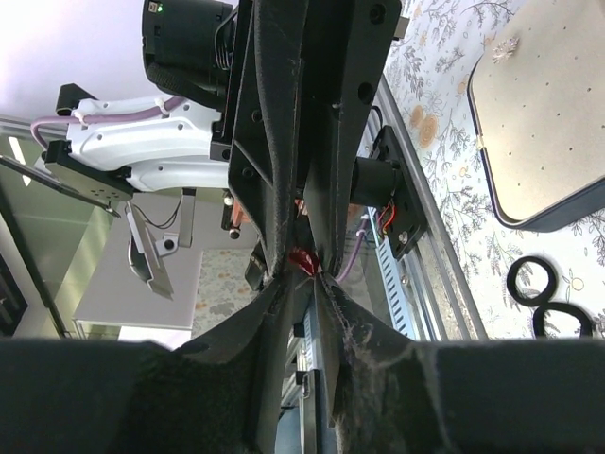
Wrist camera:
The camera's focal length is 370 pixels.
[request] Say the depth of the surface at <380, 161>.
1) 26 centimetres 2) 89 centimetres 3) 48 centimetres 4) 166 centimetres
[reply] 3) 48 centimetres
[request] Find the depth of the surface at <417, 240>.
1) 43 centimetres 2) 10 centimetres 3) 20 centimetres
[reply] 1) 43 centimetres
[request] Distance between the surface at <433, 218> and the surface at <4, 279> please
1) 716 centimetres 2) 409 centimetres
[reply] 2) 409 centimetres
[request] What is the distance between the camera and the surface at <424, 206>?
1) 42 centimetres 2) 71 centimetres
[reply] 1) 42 centimetres
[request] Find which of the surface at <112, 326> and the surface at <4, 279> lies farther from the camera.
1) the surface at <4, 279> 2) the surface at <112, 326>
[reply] 1) the surface at <4, 279>
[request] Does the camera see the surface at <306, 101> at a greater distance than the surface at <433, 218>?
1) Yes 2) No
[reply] 2) No
